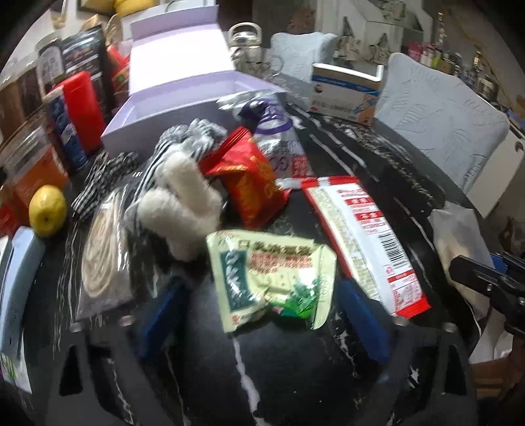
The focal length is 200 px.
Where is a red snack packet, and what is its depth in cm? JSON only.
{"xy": [245, 170], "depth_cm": 12.4}
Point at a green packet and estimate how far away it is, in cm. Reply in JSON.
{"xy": [287, 274], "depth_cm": 10.7}
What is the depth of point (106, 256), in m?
0.10
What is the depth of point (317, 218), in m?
0.15
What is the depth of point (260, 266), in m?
0.11
